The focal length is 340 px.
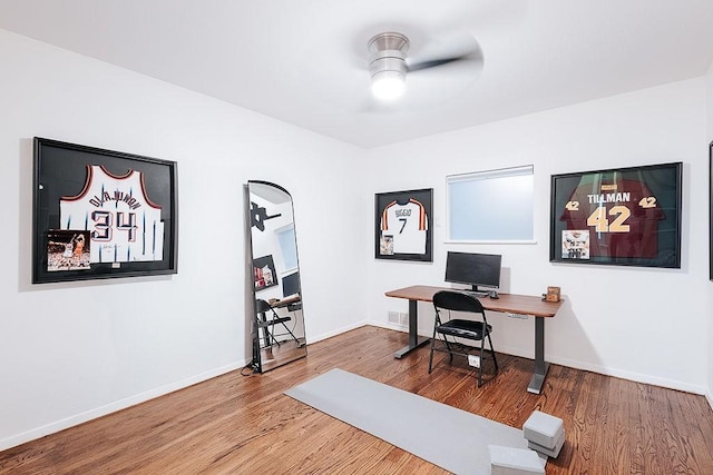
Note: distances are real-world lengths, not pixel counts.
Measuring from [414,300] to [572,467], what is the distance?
2.08 metres

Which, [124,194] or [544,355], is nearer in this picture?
[124,194]

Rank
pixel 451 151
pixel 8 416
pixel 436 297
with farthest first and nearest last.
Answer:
pixel 451 151, pixel 436 297, pixel 8 416

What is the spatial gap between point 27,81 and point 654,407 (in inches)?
196

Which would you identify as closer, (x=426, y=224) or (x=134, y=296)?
(x=134, y=296)

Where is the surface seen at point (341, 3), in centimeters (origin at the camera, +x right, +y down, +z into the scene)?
(-8, -130, 192)

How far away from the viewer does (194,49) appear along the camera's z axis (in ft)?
7.83

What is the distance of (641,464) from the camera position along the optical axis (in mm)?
1971

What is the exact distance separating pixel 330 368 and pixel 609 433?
2237 millimetres

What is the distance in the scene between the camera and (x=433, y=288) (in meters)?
4.16

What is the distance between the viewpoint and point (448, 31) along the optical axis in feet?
7.11

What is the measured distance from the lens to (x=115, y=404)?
257 centimetres

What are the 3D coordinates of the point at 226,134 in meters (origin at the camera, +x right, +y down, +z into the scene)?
(-1.25, -1.00, 3.33)

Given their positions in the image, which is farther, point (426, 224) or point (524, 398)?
point (426, 224)

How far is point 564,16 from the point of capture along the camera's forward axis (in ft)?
6.63

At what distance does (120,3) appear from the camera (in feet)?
6.25

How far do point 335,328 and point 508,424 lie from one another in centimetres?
249

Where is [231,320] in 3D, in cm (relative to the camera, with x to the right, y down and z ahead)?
(-122, 82, 336)

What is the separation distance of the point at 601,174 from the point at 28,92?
14.8ft

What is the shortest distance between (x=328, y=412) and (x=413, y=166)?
3.14 metres

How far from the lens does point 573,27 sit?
6.98ft

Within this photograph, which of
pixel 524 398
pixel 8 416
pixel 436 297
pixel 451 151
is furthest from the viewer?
pixel 451 151

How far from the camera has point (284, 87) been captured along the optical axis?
2979mm
